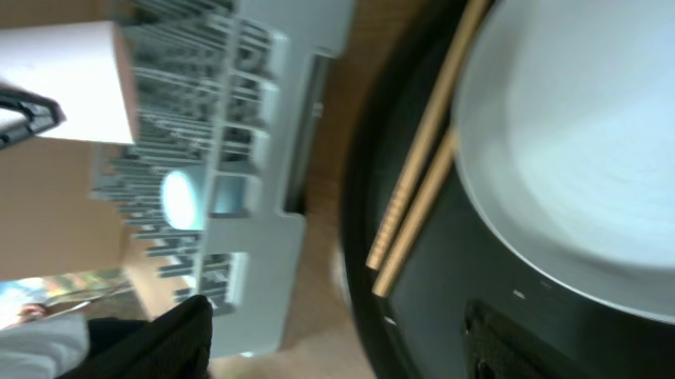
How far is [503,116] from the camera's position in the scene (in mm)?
206

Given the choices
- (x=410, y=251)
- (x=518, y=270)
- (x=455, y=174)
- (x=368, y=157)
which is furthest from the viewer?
(x=368, y=157)

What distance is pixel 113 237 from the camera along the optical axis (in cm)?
82.7

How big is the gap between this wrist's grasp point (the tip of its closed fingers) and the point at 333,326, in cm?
23.8

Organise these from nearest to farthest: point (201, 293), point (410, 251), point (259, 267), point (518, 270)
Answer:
point (518, 270)
point (410, 251)
point (201, 293)
point (259, 267)

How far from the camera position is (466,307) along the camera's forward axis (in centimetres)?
22.0

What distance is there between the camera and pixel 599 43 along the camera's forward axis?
0.173 metres

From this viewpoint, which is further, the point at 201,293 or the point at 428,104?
the point at 201,293

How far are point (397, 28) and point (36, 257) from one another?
2.894ft

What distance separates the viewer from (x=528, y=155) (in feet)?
0.642

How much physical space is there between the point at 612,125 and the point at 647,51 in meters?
0.036

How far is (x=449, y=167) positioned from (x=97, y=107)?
228mm

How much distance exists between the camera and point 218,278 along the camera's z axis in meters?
0.312

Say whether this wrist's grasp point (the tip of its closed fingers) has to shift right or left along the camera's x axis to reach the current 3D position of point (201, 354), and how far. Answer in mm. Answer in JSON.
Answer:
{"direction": "left", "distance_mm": 34}

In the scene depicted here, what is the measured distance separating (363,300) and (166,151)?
0.384 metres

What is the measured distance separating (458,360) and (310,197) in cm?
18.8

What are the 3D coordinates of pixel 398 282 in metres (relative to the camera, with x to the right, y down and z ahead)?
(0.048, 0.071, 0.259)

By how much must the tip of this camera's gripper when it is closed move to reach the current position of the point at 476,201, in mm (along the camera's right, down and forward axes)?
(82, -27, 103)

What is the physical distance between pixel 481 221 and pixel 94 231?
34.73 inches

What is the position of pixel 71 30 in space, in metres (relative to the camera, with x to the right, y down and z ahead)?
(-0.157, -0.095, 0.202)

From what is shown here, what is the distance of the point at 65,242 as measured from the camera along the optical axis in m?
0.766

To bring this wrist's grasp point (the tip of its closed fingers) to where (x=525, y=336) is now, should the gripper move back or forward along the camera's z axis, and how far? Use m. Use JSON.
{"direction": "back", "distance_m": 0.025}

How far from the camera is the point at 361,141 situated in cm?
27.3

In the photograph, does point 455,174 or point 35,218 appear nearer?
point 455,174

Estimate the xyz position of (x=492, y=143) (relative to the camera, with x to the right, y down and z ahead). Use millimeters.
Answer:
(95, -27, 207)

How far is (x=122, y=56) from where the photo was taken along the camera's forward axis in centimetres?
21.2

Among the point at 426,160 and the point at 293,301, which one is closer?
the point at 426,160
